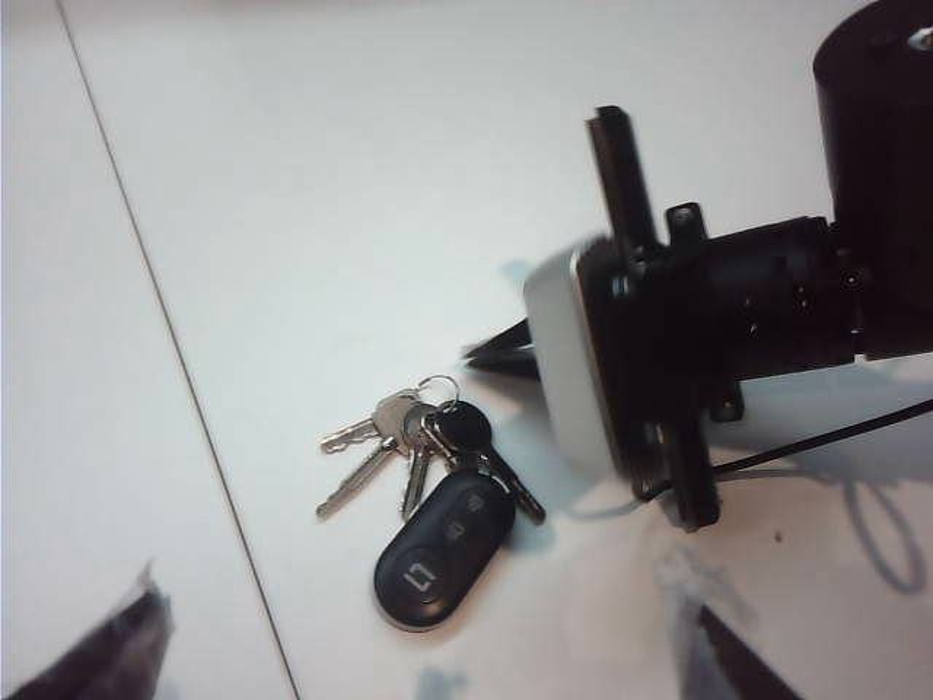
Projected onto the approach axis, the distance from the fingertips to the black oval fob at pixel (432, 562) comes to 11.6 centimetres.
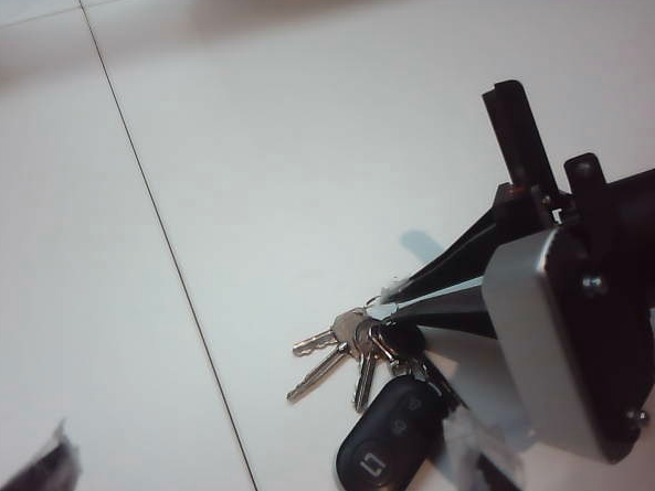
Projected onto the approach axis, the distance from the fingertips to the black oval fob comes to 10.6 centimetres.
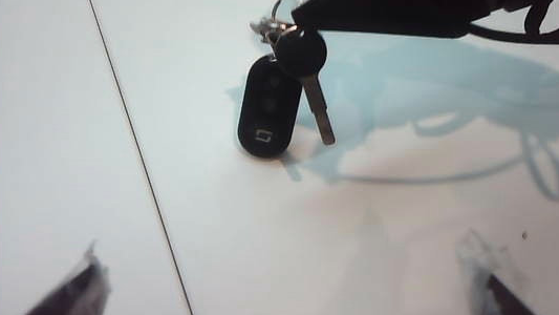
Projected onto the approach axis, the distance from the fingertips to the black oval fob at pixel (273, 92) comes to 19.0 centimetres.
